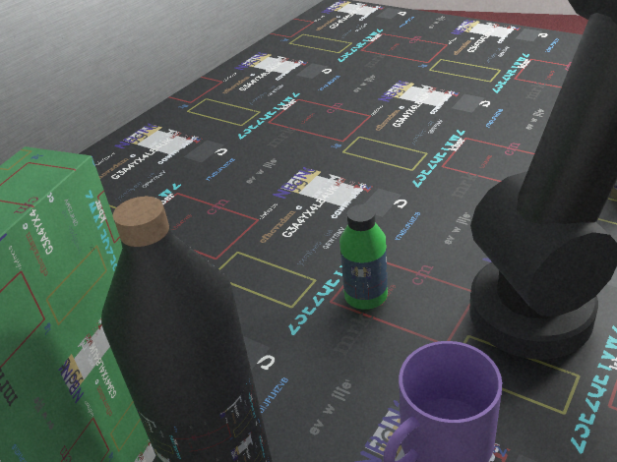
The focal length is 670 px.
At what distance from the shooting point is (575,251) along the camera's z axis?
1.963ft

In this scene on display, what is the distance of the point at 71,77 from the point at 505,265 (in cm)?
73.7

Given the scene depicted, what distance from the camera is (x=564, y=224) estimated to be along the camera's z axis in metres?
0.603

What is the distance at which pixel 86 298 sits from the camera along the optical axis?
50.7 cm

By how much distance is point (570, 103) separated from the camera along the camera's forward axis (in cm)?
56.5

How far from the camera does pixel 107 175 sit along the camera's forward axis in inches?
40.90

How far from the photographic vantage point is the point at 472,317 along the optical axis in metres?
0.717

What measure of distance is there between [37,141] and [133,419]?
587 millimetres

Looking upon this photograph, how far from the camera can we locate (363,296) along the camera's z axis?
0.748 metres

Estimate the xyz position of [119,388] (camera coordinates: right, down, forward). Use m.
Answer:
(-0.156, 0.131, 0.566)

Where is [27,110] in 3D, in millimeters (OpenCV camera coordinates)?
(-407, -175, 1000)

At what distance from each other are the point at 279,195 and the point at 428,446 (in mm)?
478

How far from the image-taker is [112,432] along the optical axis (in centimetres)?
56.6

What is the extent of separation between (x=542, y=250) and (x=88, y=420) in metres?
0.411
